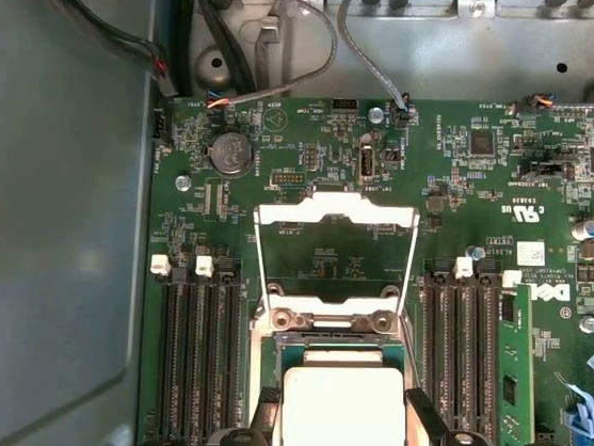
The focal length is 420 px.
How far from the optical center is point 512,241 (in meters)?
0.198

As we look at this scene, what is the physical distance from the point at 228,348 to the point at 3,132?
12.6 cm

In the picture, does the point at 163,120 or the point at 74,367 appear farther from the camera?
the point at 163,120

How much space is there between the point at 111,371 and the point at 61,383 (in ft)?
0.117

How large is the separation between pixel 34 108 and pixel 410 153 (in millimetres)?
155

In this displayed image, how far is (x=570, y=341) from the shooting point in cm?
19.1

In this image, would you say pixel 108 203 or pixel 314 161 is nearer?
pixel 108 203

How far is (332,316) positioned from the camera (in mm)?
193

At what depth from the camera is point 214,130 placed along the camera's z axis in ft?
0.701

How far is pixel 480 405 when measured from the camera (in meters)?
0.188

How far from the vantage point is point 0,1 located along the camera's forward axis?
0.118m

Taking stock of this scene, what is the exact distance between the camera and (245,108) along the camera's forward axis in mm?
214

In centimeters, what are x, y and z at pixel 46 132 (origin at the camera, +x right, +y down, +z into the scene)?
(-8.0, -2.9, 13.7)

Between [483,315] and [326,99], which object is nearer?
[483,315]

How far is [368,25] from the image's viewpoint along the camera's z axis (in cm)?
22.9

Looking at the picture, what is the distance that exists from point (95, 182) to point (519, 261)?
0.191m

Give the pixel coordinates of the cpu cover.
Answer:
[335,211]

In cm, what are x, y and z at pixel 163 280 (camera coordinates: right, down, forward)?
(-6.0, 2.6, 19.4)
